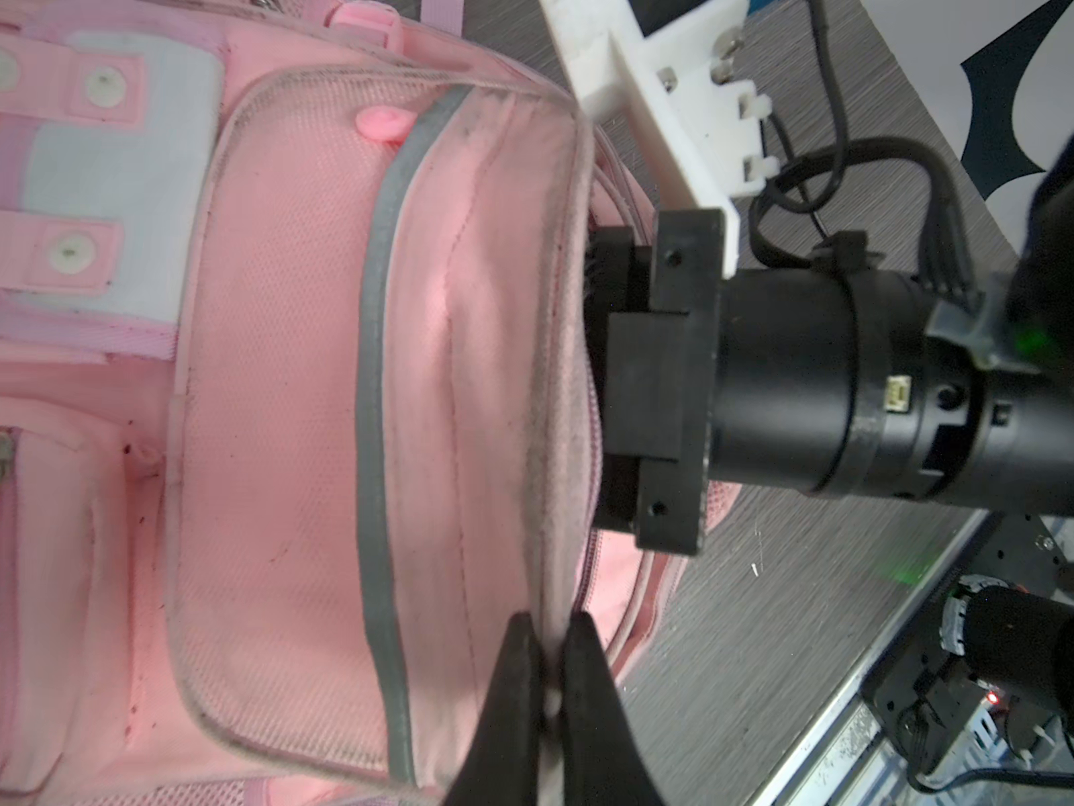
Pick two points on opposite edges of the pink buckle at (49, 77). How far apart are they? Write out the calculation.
Physical span: about 2.0 cm
Edges: (42, 118), (55, 44)
Apparent span = sqrt((55 - 42)^2 + (118 - 44)^2) = 75 px
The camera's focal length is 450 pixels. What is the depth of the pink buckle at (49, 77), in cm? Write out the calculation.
Distance from the camera = focal length * physical span / apparent span = 450 * 2.0 / 75 = 12.0 cm
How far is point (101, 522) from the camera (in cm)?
12.5
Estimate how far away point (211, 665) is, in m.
0.117
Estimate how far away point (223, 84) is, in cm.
13.5
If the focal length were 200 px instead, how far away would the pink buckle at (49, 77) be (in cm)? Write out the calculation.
Distance from the camera = focal length * physical span / apparent span = 200 * 2.0 / 75 = 5.3 cm
